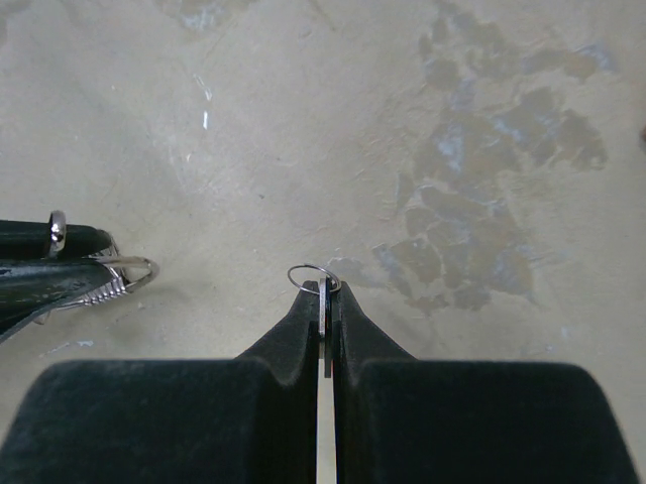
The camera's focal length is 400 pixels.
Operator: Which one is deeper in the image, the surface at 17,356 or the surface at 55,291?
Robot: The surface at 17,356.
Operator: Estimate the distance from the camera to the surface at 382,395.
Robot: 3.2 centimeters.
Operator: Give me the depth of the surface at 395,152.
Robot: 22.3 centimeters.
